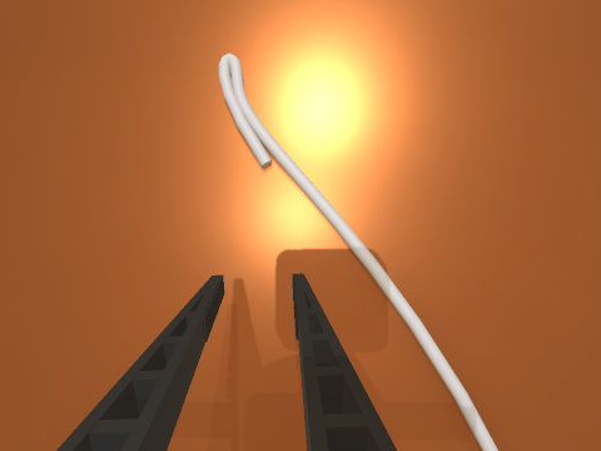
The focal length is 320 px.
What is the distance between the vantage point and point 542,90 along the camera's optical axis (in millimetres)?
150

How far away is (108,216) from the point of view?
0.497 feet

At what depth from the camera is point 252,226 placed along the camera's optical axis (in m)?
0.149

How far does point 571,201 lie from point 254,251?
0.142 meters

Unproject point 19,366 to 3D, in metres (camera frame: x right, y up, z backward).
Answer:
(-0.136, -0.068, -0.147)

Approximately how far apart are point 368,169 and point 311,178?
0.027 metres

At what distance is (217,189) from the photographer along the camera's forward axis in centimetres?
15.1

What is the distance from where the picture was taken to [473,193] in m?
0.148

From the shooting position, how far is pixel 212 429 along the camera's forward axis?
14.2 centimetres

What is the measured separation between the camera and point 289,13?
0.157 m

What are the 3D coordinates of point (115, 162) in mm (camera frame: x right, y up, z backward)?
(-92, 32, -154)

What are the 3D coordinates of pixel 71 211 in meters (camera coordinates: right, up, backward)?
(-0.114, 0.008, -0.152)

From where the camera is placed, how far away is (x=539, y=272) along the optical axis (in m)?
0.144

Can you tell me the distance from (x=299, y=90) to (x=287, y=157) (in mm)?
35

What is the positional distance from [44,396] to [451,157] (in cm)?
22.2

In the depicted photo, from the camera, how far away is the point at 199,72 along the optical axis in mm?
156

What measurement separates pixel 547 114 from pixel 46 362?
0.855 feet
